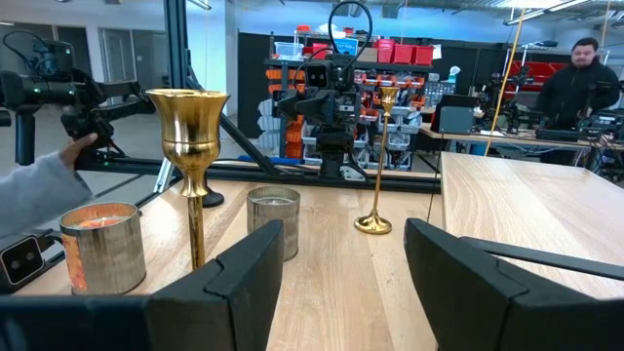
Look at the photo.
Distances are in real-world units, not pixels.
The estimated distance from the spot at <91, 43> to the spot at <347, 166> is 486 centimetres.
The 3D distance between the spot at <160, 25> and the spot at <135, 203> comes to 445 centimetres.
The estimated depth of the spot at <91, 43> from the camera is 417 centimetres.
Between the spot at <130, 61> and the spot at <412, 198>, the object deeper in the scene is the spot at <130, 61>.
